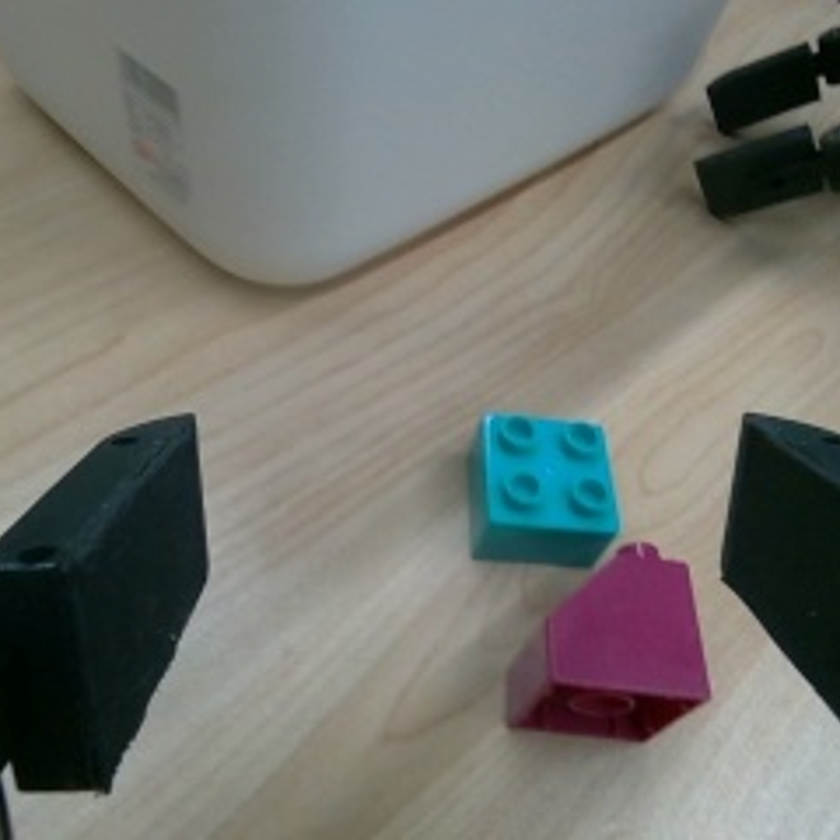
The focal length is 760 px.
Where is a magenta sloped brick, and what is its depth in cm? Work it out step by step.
Pixel: (617, 645)
Endpoints: (533, 642), (701, 642)
Size in pixels = 701 - 533 = 168 px
True size ≈ 3.3 cm
Distance from the camera = focal length × true size / size in pixels = 760 × 3.3 / 168 = 14.9 cm
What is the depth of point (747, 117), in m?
0.32
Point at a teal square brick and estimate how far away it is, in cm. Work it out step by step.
Pixel: (544, 484)
Endpoints: (546, 418), (546, 561)
Size in pixels = 561 - 418 = 143 px
True size ≈ 3.5 cm
Distance from the camera = focal length × true size / size in pixels = 760 × 3.5 / 143 = 18.6 cm
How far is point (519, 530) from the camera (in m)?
0.17
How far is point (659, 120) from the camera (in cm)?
32.8
